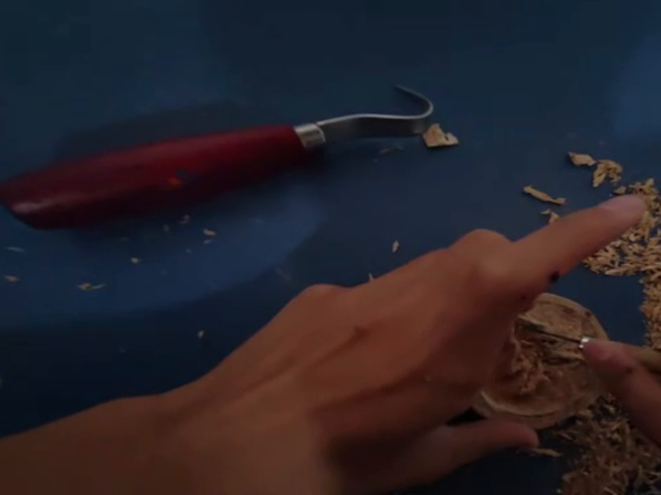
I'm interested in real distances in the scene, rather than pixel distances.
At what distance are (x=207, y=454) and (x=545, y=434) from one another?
148 mm

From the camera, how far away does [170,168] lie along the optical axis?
160 mm

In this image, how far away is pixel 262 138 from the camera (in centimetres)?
16.5

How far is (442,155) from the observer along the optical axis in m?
0.19

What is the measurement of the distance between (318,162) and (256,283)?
0.234ft

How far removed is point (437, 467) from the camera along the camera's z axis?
12.5 centimetres

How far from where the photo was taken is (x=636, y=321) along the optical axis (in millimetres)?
179

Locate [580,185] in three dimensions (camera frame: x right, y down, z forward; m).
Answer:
(0.126, -0.044, 0.190)

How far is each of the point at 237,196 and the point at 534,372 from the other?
159 mm

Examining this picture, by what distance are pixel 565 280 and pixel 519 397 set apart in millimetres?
77

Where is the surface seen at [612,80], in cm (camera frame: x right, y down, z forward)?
(15.2, -12.2, 20.6)

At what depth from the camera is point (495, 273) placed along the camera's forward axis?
88mm

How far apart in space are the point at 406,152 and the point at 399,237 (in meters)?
0.05

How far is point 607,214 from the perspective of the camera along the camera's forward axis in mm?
88

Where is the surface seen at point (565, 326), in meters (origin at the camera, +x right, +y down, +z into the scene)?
(0.103, 0.046, 0.161)

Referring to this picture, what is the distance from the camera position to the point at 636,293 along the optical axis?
0.18 metres

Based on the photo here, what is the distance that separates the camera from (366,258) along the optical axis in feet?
0.59
